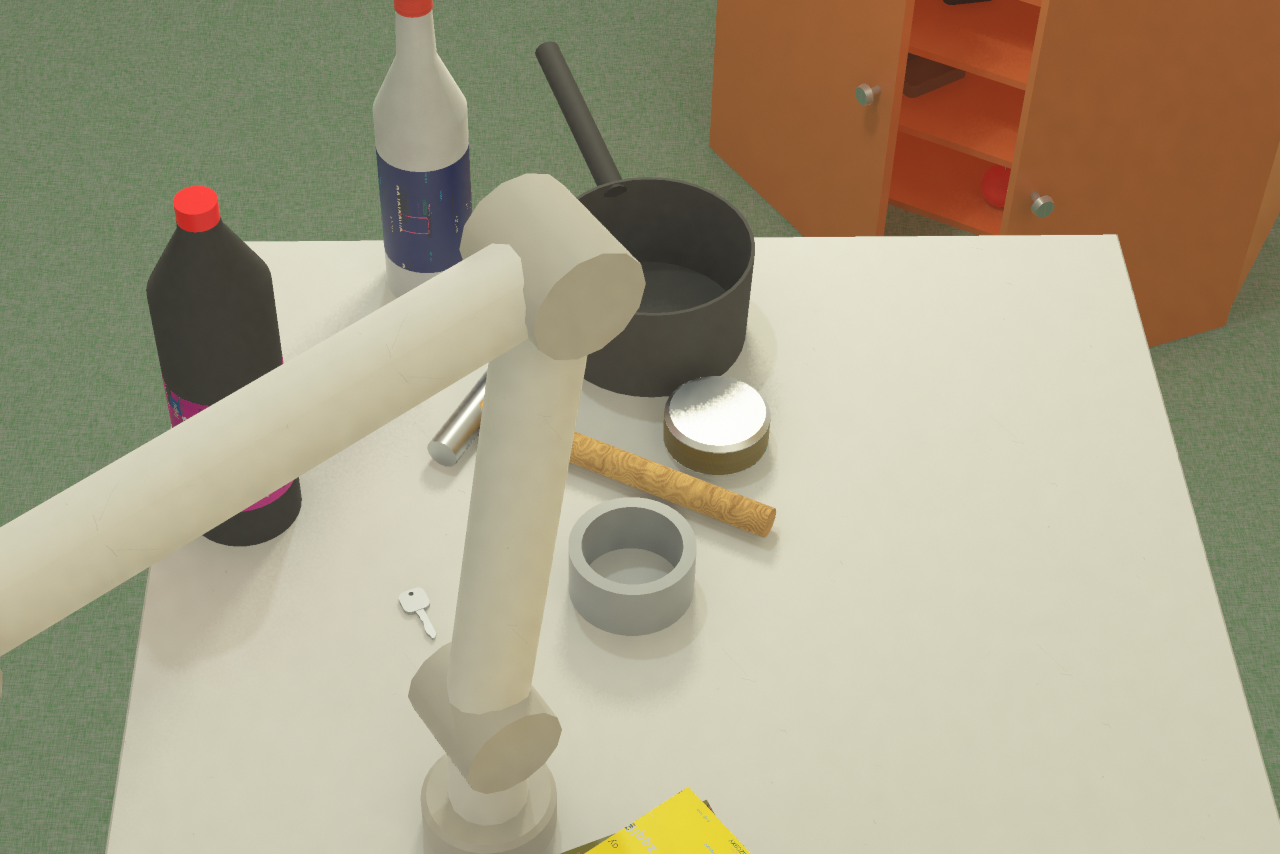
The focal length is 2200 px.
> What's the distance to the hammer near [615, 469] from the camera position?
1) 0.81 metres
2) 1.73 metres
2) 1.73 metres
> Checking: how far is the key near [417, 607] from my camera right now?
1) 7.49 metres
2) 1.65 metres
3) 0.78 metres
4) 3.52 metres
2) 1.65 metres
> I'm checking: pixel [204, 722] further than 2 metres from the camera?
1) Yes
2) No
2) No
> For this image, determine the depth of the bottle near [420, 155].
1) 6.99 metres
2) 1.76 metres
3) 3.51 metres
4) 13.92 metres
2) 1.76 metres
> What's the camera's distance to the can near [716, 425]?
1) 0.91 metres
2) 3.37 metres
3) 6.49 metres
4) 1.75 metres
4) 1.75 metres
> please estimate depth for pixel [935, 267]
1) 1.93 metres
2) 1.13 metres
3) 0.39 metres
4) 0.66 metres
1) 1.93 metres
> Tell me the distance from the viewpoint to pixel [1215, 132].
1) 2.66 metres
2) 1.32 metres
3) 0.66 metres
1) 2.66 metres
